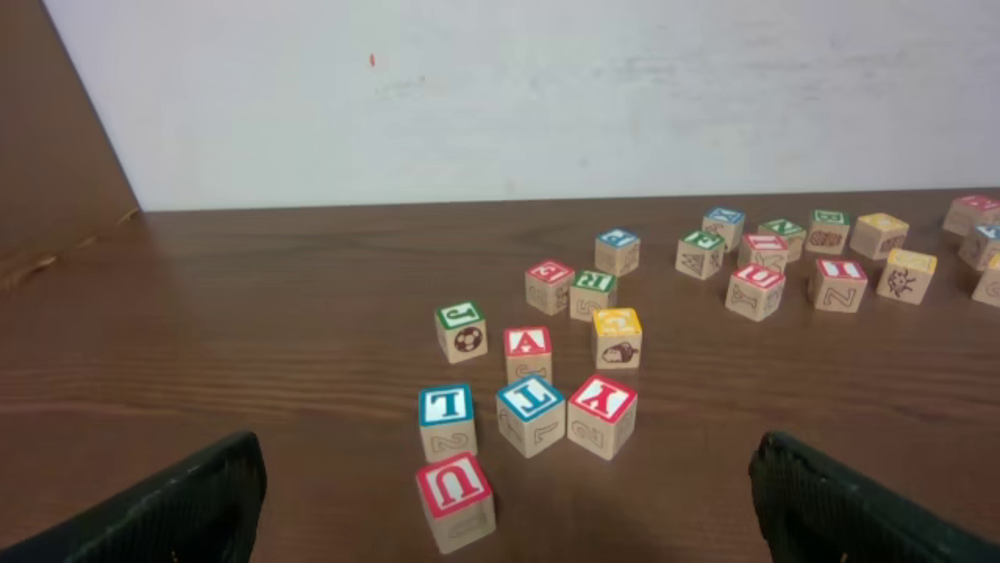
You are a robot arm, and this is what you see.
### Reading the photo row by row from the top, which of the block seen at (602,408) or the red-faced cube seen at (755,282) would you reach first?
The red-faced cube

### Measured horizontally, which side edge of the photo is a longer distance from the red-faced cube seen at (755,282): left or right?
Left

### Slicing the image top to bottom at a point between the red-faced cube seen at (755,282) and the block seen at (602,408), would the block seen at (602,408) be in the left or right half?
Left

